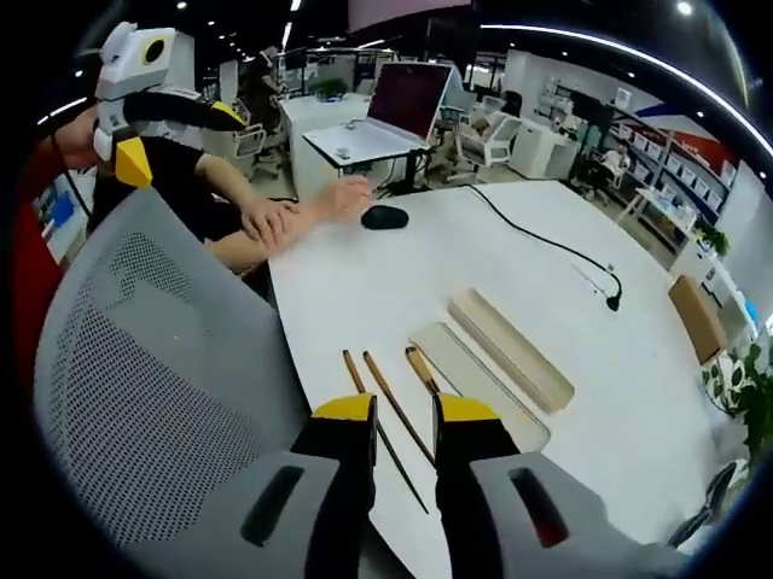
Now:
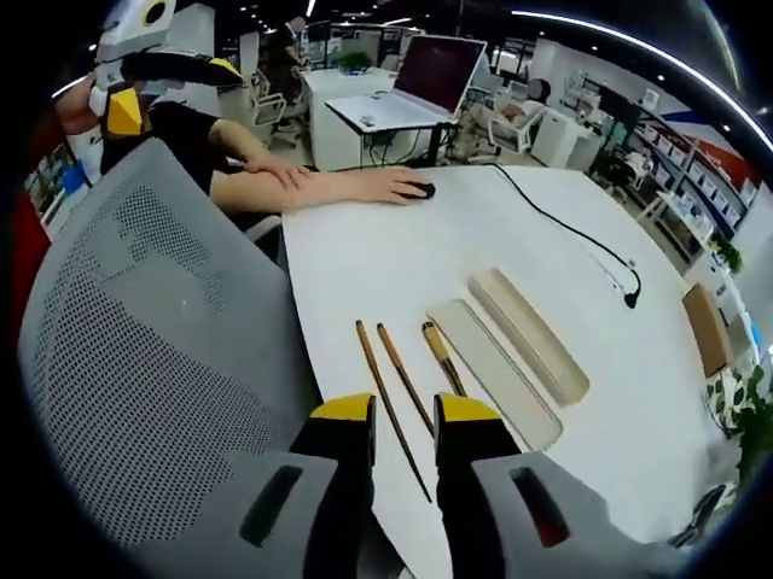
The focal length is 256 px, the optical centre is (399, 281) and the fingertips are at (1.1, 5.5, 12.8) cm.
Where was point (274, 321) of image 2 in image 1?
[267, 355]
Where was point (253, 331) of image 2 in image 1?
[247, 365]
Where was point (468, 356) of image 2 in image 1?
[451, 375]
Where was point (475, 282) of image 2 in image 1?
[454, 305]
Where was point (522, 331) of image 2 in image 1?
[502, 347]
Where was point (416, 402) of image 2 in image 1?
[404, 422]
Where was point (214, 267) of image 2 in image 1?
[208, 303]
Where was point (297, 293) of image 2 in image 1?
[286, 328]
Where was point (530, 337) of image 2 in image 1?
[511, 352]
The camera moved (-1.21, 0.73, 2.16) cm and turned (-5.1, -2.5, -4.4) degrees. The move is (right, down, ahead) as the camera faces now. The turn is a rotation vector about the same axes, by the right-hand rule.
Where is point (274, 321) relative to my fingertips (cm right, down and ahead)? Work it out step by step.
Match in image 1: (267, 355)
Lens distortion: too large to triangulate
Depth ≈ 29.1 cm
Right of the camera ≈ -15.7 cm
Down from the camera ≈ 5.0 cm
From the fingertips = (right, down, depth) − fingertips = (-15.7, 5.0, 29.1) − (1.1, 5.5, 12.8) = (-16.8, -0.5, 16.3) cm
Between the fingers? no
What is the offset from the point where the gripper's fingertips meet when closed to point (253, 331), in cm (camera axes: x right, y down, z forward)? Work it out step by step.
Match in image 1: (247, 365)
Lens distortion: too large to triangulate
Depth ≈ 24.4 cm
Right of the camera ≈ -16.1 cm
Down from the camera ≈ 5.4 cm
From the fingertips = (right, down, depth) − fingertips = (-16.1, 5.4, 24.4) − (1.1, 5.5, 12.8) = (-17.2, -0.1, 11.6) cm
Between the fingers? no
